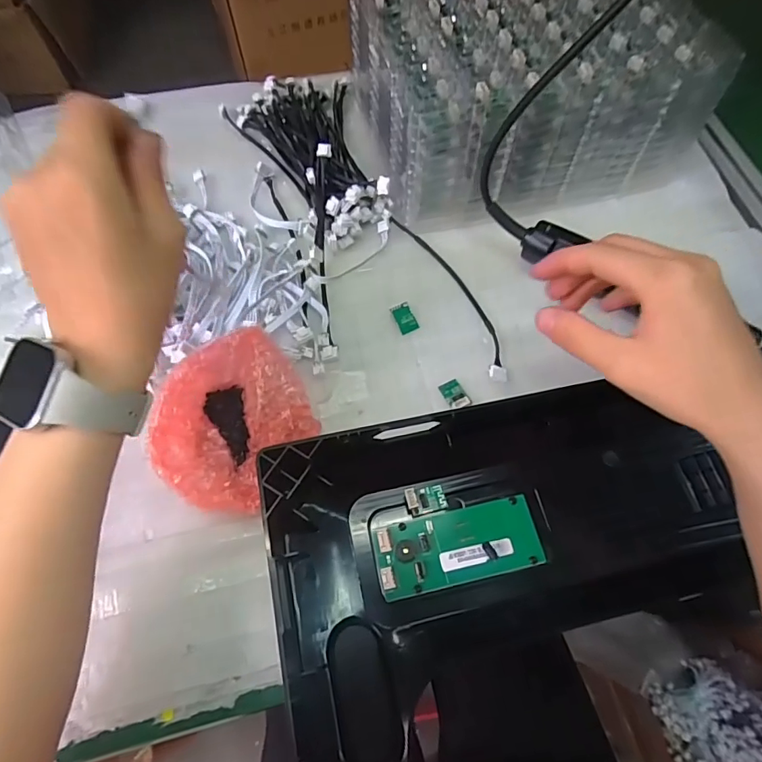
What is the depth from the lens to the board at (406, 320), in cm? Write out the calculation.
Edge pixels: (397, 305), (411, 332)
Physical size parallel to the image plane ≈ 2.6 cm
Size in the image = √((411 − 397)² + (332 − 305)²) = 30 px
Focal length ≈ 500 px
Depth = focal length × physical size ÷ size in the image = 500 × 2.6 ÷ 30 = 43.3 cm
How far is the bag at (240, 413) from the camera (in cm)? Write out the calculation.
Edge pixels: (282, 350), (173, 490)
Physical size parallel to the image plane ≈ 12.1 cm
Size in the image = √((282 − 173)² + (490 − 350)²) = 177 px
Depth = focal length × physical size ÷ size in the image = 500 × 12.1 ÷ 177 = 34.2 cm
